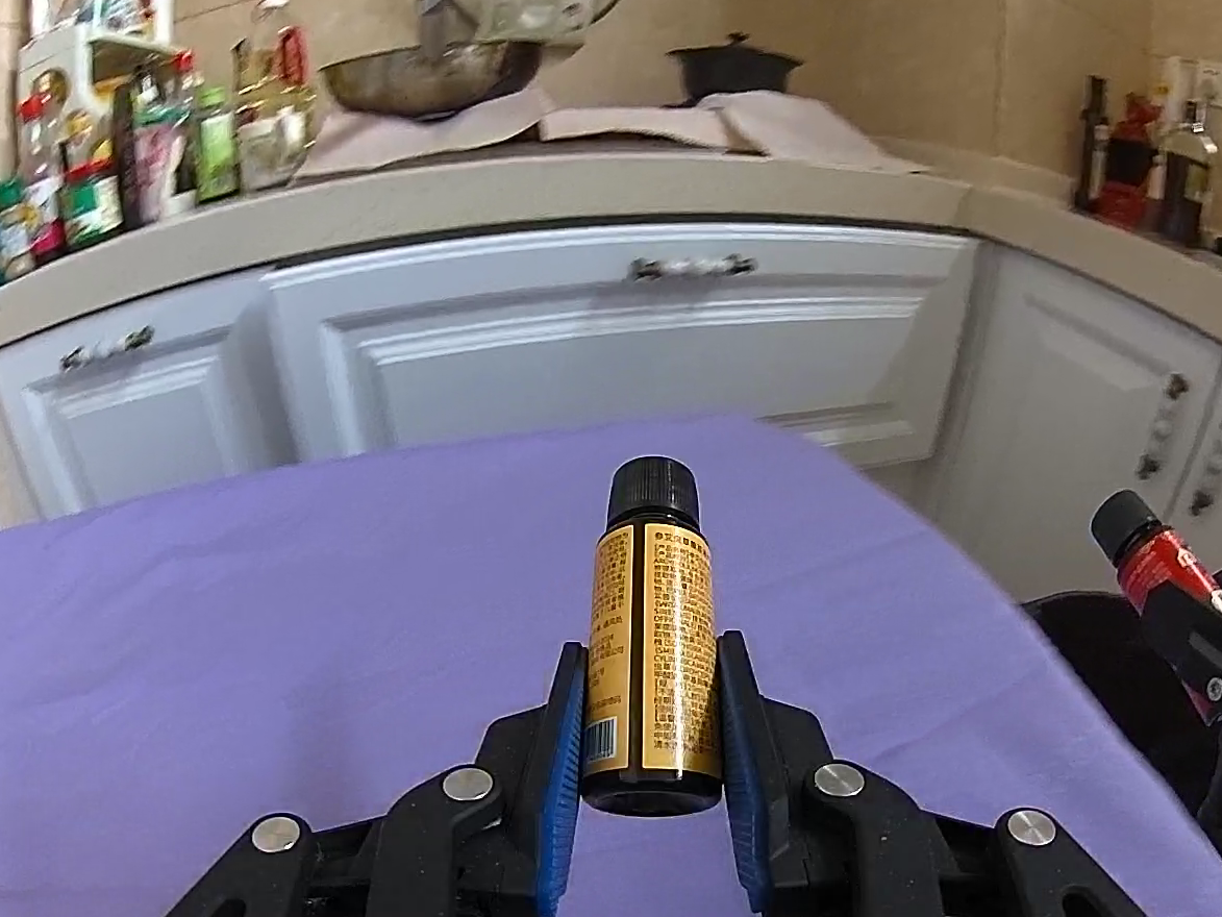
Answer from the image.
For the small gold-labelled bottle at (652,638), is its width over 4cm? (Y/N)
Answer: N
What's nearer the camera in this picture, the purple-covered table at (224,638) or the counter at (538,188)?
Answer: purple-covered table
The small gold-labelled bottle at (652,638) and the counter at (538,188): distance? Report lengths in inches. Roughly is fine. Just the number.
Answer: 21
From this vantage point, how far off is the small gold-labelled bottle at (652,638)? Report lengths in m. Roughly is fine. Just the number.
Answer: 0.11
